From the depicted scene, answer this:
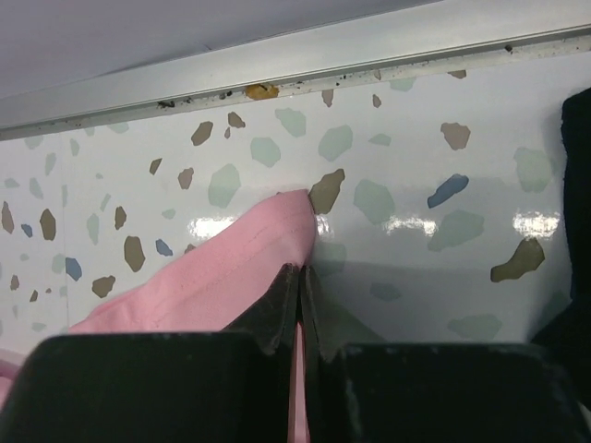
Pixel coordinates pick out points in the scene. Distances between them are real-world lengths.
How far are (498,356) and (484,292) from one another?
108 mm

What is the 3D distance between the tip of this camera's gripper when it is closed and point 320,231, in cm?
1.9

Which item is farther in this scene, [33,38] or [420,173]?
[33,38]

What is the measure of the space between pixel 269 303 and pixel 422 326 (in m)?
0.068

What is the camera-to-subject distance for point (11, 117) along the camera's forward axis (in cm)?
24.0

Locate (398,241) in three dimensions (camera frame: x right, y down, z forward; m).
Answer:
(0.036, 0.005, 0.139)

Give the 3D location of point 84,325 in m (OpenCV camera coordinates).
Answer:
(-0.122, 0.055, 0.201)

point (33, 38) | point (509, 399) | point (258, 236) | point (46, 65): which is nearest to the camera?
point (509, 399)

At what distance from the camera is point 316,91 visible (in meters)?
0.159

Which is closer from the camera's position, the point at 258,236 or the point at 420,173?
the point at 420,173

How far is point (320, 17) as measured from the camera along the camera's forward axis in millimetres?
161

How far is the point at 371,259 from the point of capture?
0.470 feet

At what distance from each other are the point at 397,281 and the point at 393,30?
0.102m

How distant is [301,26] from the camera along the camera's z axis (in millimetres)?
167

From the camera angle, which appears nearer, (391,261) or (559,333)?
(559,333)

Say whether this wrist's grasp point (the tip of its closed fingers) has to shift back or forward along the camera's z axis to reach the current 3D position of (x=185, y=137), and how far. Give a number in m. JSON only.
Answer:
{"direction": "forward", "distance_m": 0.025}

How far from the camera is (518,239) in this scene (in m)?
0.123

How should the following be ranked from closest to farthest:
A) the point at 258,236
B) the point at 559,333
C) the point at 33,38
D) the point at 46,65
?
the point at 559,333, the point at 258,236, the point at 33,38, the point at 46,65

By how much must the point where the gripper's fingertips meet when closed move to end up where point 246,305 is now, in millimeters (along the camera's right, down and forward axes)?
(-24, 16, 11)

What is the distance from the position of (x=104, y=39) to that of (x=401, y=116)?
0.151 metres

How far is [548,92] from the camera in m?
0.118

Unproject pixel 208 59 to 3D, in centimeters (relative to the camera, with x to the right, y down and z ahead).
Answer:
(-4.9, -8.7, 18.7)

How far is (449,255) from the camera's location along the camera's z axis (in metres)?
0.132

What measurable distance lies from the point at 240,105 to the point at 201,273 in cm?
7.9

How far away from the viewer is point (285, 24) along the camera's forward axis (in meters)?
0.167

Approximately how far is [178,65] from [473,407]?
0.688ft

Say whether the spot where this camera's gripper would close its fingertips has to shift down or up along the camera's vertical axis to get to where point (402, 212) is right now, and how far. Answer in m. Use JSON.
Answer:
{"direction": "up", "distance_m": 0.023}
